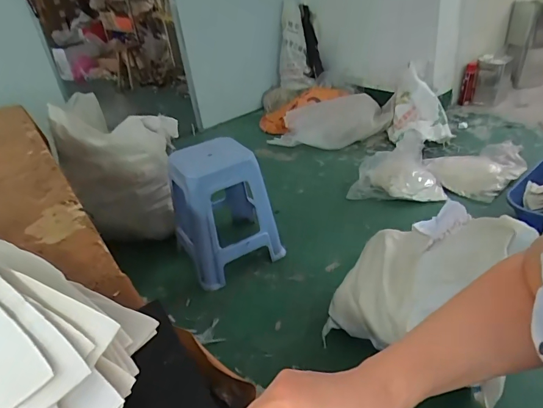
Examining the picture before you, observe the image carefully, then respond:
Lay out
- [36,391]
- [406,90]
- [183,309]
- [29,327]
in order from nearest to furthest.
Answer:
1. [36,391]
2. [29,327]
3. [183,309]
4. [406,90]

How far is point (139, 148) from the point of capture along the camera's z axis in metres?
1.56

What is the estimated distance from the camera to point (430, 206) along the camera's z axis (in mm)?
1787

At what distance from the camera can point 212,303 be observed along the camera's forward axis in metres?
1.44

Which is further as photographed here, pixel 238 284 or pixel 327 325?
pixel 238 284

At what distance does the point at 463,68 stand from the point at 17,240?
2.32 m

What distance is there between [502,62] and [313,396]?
96.23 inches

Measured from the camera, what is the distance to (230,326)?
1.34 metres

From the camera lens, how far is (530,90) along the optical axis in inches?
91.59

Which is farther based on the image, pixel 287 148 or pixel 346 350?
pixel 287 148

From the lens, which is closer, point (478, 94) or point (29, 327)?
point (29, 327)

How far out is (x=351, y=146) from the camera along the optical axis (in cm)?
237.1

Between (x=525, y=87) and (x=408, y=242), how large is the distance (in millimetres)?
1815

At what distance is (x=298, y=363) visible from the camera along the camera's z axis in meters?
1.28

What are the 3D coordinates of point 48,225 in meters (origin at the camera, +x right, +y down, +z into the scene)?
(-0.414, 0.039, 0.727)

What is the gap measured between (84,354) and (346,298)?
0.94m

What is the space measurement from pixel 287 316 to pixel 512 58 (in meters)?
1.94

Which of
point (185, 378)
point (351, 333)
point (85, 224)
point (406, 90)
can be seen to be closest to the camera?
point (185, 378)

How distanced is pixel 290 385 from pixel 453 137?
2151 millimetres

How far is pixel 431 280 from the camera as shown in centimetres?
98.5

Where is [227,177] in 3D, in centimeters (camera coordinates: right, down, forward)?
(-16.0, -9.7, 143.4)

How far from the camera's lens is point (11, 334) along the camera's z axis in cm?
35.3

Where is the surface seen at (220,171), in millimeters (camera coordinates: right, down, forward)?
(-182, -114, 1395)
